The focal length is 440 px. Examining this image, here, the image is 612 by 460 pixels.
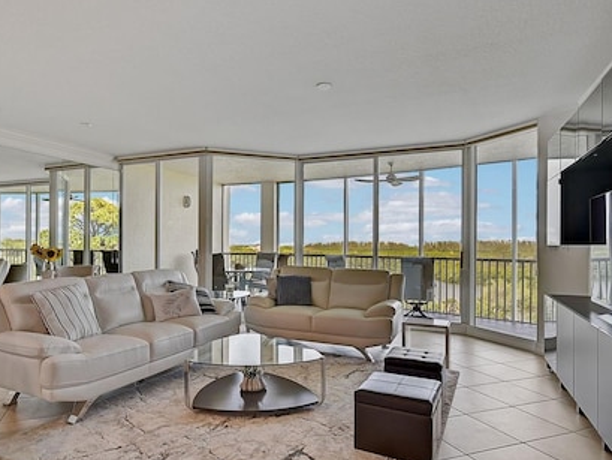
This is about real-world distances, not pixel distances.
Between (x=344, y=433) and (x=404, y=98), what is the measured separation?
9.93ft

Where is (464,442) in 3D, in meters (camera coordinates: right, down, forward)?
(0.96, 1.31, 2.78)

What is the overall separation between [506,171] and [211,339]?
4.37 meters

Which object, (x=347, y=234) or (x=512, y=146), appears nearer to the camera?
(x=512, y=146)

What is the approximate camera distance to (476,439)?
283 cm

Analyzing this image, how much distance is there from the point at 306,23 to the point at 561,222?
9.32 ft

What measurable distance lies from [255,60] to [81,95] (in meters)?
1.84

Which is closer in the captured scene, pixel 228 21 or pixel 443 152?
pixel 228 21

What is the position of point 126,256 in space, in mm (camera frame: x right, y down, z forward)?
(-3000, 453, 7072)

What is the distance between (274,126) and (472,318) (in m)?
3.64

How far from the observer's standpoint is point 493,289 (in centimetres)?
640

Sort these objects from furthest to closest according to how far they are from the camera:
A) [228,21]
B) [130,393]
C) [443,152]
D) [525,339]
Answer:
1. [443,152]
2. [525,339]
3. [130,393]
4. [228,21]

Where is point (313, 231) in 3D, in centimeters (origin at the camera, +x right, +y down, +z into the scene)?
(9, 3, 734)

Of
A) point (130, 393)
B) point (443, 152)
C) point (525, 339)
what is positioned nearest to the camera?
point (130, 393)

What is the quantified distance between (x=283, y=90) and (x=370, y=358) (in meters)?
2.78

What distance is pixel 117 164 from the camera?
7097 mm

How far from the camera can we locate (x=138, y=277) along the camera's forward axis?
428cm

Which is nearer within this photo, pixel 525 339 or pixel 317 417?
pixel 317 417

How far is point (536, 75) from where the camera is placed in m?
3.82

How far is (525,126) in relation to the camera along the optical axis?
5.30 metres

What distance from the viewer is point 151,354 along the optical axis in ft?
10.9

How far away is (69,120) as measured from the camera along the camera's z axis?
4867mm

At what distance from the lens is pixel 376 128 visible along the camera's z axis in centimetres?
545
